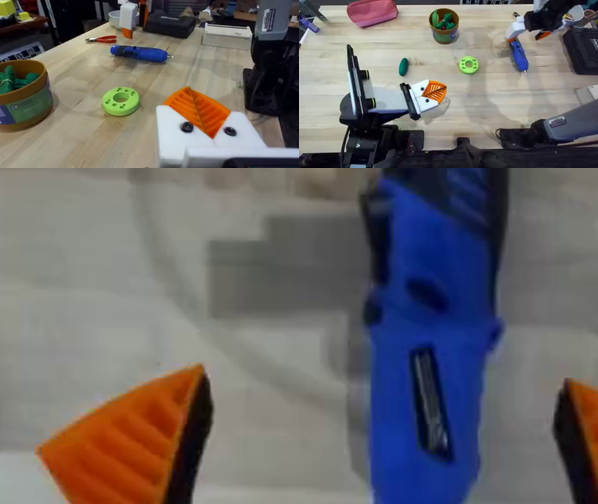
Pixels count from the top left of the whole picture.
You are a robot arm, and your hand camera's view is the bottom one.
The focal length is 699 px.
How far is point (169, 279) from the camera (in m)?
0.29
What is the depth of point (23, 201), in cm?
27.6
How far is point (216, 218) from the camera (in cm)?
28.1
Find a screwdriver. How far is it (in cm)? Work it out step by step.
Position in the image: (426, 314)
Edges: (367, 299), (495, 299)
Size in pixels = 495 − 367 = 128 px
Physical size ≈ 4.8 cm
Distance = focal length × physical size ÷ size in pixels = 699 × 4.8 ÷ 128 = 26.2 cm
